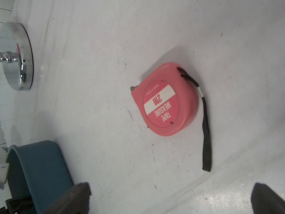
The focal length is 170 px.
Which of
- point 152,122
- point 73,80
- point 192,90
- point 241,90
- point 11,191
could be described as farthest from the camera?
point 11,191

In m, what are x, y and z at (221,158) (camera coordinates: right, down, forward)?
(0.071, 0.043, 0.144)

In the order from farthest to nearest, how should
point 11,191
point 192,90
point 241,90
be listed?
point 11,191 > point 192,90 > point 241,90

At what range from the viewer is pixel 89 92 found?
277mm

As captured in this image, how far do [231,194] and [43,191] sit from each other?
31.5 centimetres

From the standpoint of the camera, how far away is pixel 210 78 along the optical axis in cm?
13.9

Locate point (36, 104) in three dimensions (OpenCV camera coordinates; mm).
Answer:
(-239, -8, 444)

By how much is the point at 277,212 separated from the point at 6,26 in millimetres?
545

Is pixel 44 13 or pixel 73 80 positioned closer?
pixel 73 80

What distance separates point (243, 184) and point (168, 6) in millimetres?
163

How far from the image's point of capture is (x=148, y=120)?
0.560 ft

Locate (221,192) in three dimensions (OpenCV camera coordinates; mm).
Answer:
(73, 73, 150)

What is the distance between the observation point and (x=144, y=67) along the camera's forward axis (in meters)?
0.19

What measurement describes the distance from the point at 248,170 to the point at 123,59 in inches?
6.73

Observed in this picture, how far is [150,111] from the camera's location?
16.7 cm

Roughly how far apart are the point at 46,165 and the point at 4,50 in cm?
28.6

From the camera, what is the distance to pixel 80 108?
302 millimetres

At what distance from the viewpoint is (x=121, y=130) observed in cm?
23.6

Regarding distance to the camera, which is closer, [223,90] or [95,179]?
[223,90]

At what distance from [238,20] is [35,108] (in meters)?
0.47

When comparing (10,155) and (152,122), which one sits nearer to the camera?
(152,122)

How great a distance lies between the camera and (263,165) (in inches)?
4.74

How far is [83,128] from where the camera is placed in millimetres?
305
